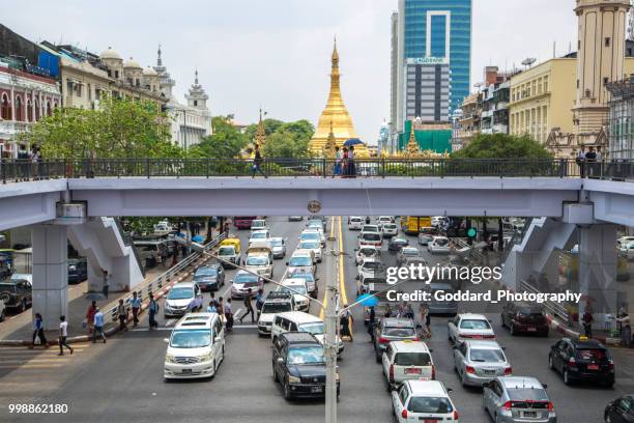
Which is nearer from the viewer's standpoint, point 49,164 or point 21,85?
point 49,164

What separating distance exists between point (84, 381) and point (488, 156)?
148 ft

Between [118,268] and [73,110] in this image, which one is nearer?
[118,268]

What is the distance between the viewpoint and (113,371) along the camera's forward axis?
26672 mm

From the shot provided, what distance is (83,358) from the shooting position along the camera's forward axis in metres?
28.8

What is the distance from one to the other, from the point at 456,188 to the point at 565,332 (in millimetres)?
7389

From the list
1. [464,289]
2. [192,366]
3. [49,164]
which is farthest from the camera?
[464,289]

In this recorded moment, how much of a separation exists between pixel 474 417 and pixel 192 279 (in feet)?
94.5

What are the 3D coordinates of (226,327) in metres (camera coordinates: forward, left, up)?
(33.19, 3.43, -4.38)

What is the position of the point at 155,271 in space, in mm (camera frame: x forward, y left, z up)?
(51438, 9460, -3498)

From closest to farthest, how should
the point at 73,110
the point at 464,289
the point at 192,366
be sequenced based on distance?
the point at 192,366, the point at 464,289, the point at 73,110

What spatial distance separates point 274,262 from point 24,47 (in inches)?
1393

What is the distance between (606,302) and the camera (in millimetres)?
32656

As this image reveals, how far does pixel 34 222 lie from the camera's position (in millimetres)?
28562

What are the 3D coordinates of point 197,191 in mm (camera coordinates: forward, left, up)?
(31438, 4294, 725)

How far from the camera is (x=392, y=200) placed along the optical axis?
103 ft

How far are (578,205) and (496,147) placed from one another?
35.9 meters

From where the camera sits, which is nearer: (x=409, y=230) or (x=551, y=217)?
(x=551, y=217)

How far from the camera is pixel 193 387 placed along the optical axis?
24516mm

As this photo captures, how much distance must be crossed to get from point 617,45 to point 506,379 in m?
59.5

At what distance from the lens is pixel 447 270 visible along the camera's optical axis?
3941cm

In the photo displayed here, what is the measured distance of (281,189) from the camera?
3133 cm

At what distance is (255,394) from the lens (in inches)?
930
